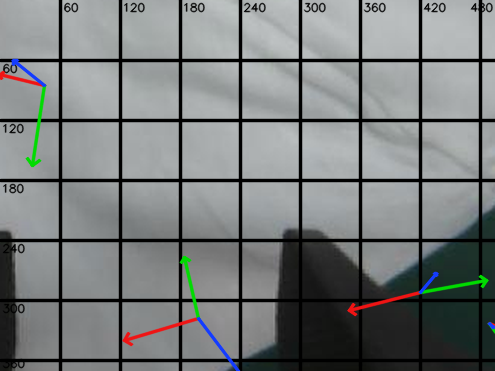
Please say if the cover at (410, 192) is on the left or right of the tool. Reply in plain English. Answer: Right, judging by the image.
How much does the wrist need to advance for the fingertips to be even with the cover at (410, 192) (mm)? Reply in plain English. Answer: Something like 41 mm.
